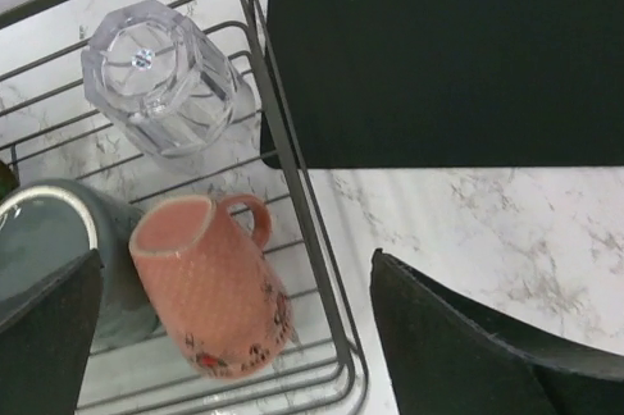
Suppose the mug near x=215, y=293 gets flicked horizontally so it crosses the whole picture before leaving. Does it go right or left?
right
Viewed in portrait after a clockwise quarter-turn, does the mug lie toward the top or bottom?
top
